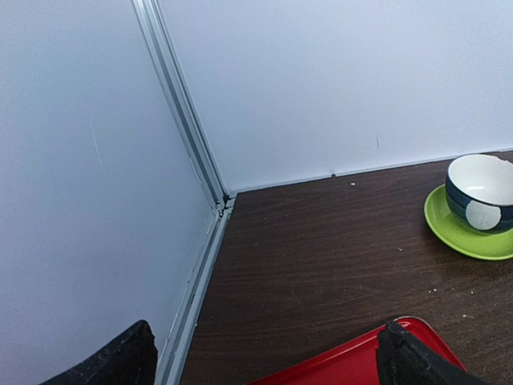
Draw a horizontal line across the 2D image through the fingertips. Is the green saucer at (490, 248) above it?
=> Yes.
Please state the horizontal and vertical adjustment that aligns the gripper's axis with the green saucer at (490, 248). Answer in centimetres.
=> The gripper should go 25.6cm to the right and 5.6cm down.
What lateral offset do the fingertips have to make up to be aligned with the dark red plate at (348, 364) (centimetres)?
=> It comes to 7.1cm to the right.
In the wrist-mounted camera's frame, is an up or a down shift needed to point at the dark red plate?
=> Needs to go down.
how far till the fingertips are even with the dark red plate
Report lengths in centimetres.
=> Something like 5.7cm.
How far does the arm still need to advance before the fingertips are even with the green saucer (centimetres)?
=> Estimated 12.5cm.
